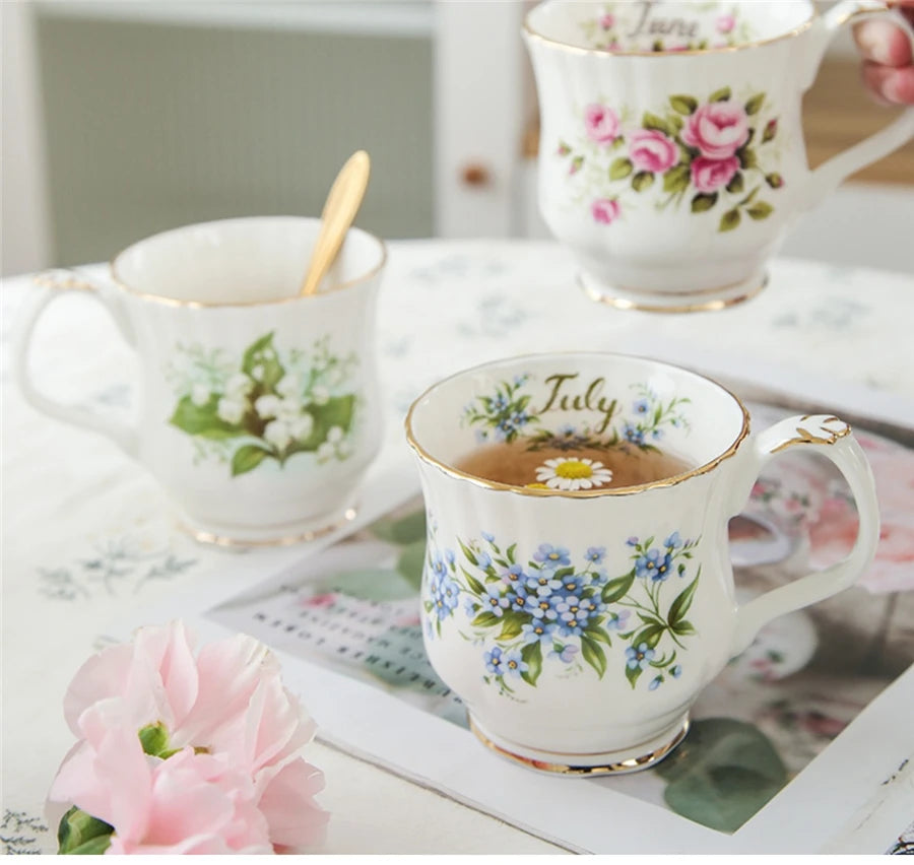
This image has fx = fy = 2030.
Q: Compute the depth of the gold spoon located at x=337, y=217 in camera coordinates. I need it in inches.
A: 25.5 inches
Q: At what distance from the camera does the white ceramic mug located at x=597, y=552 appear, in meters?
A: 0.472 meters
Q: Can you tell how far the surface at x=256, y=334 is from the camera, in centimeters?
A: 58.8 centimeters
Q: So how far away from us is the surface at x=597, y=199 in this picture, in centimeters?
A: 61.3 centimeters
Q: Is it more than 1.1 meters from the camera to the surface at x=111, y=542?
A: No
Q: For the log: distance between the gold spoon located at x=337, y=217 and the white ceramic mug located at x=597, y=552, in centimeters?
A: 21.3 centimeters
